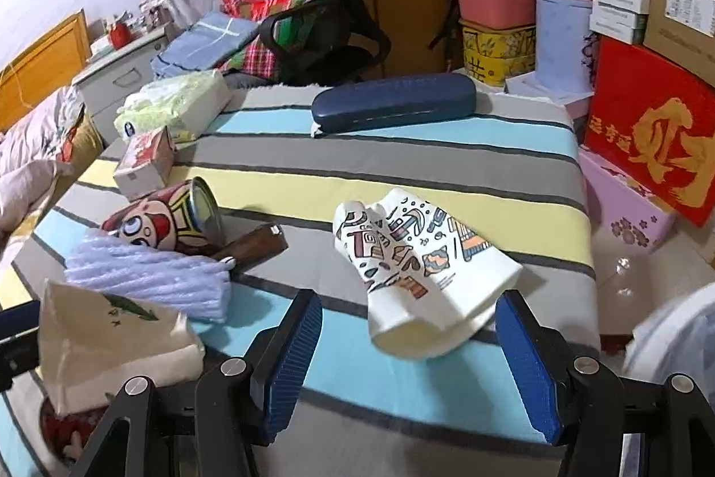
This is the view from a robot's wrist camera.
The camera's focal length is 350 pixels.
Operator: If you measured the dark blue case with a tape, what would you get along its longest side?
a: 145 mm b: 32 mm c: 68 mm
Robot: a
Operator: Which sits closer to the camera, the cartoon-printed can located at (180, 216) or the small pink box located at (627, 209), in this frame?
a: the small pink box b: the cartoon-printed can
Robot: b
